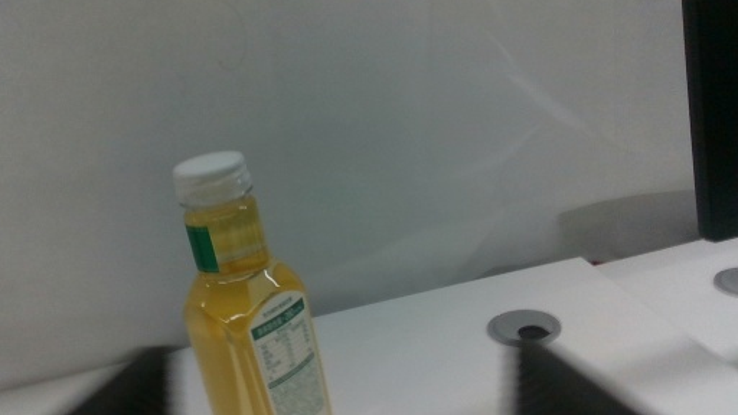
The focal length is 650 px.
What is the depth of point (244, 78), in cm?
54.4
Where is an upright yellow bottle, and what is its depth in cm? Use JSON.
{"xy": [254, 352], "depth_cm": 34.6}
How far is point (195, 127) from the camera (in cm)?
54.9
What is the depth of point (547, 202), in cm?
64.6
